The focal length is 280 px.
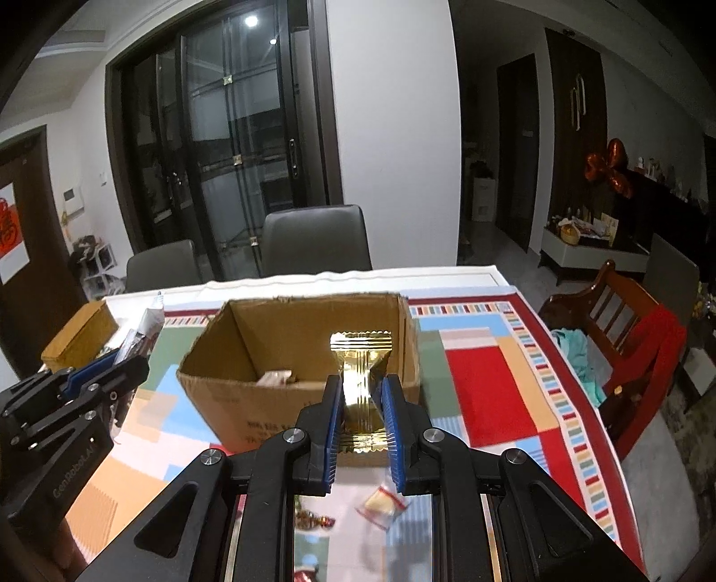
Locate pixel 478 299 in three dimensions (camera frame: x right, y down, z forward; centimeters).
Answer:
(25.1, -2.0, 56.3)

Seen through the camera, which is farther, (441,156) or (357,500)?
(441,156)

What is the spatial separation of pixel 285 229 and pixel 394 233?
0.648 meters

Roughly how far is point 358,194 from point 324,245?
0.510 meters

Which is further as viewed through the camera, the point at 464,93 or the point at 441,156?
the point at 464,93

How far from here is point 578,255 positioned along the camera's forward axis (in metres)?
1.685

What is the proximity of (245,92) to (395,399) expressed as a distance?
5.425 feet

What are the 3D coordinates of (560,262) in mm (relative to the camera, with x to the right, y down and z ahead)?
(1603, -371, 1800)

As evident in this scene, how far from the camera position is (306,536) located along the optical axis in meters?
0.217

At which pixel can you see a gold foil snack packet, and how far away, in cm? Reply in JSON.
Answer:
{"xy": [360, 372], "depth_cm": 12.1}

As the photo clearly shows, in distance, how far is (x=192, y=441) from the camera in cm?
31.3

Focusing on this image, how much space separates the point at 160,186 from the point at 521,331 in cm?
243.6

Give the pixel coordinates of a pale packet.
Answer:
(275,378)

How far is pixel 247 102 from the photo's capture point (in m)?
1.083

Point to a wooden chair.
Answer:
[627, 340]

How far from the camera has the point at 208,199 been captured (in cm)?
140.4

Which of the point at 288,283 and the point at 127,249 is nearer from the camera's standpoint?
the point at 288,283

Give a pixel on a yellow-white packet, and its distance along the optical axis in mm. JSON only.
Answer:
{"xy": [383, 502], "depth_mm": 242}

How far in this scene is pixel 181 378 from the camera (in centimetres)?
21.8

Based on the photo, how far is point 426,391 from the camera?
0.377 metres

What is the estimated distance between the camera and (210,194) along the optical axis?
139.0 cm
